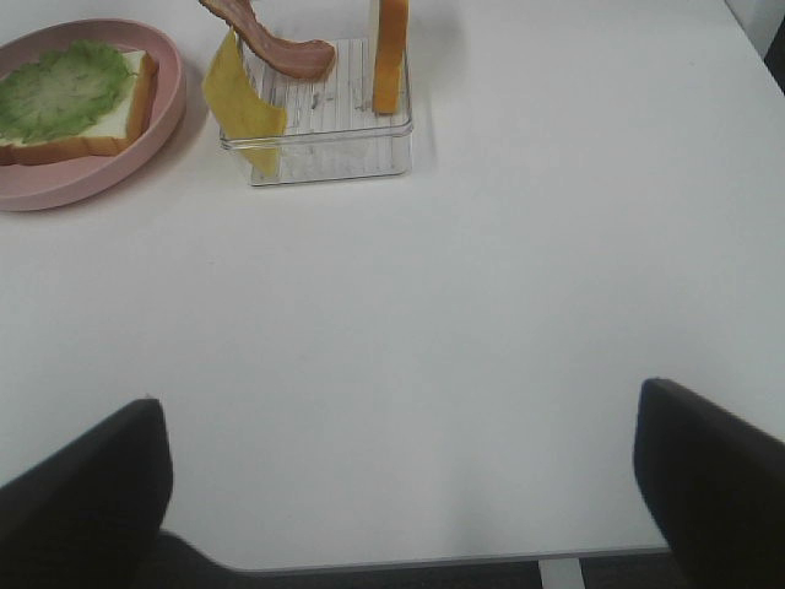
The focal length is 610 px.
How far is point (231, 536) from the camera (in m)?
0.31
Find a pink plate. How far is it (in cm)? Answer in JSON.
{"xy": [53, 184], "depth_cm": 46.1}
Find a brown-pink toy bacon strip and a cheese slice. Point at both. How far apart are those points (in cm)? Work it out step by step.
Brown-pink toy bacon strip: pixel (307, 60), depth ≈ 51.8 cm
Cheese slice: pixel (385, 61), depth ≈ 44.7 cm
Gap across the image ≈ 7.1 cm
Depth gap = 51.8 − 44.7 = 7.1 cm
Straight-line distance = √(gap across the image² + depth gap²) = √(7.1² + 7.1²) = 10.0 cm
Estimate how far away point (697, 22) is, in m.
0.52
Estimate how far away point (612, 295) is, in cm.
37.3
